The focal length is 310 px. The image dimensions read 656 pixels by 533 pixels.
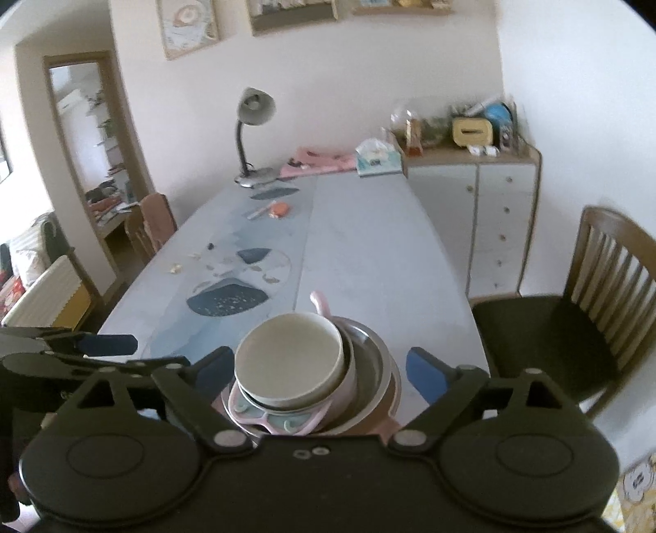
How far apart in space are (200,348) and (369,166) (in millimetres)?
845

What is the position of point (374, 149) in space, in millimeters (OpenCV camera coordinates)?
(187, -472, 1028)

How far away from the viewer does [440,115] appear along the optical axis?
45.36 inches

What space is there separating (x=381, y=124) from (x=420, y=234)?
33.45 inches

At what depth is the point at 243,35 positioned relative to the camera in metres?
1.021

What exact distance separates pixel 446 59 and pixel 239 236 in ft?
3.974

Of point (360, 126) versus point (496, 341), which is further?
point (360, 126)

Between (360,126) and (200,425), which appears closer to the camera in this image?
(200,425)

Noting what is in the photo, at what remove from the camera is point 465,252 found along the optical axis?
4.108ft

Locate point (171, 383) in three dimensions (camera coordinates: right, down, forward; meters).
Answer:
(-0.043, 0.030, 0.076)

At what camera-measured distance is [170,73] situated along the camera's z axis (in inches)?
43.94

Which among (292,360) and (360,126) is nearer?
(292,360)

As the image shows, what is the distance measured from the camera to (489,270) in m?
1.300

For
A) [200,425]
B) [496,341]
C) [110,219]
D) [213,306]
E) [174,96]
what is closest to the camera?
[200,425]

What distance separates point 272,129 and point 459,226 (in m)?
0.957

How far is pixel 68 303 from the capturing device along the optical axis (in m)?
1.574

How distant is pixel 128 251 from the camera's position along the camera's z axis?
9.516 feet

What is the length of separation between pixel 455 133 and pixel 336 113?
540 mm

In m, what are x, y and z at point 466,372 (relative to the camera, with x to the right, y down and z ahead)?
(0.046, 0.030, 0.086)

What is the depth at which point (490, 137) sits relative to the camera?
105.9cm

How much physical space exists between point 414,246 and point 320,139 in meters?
0.927

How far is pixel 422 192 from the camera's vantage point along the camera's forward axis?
110.1 centimetres

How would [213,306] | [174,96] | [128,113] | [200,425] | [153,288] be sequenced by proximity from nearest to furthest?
1. [200,425]
2. [213,306]
3. [153,288]
4. [174,96]
5. [128,113]
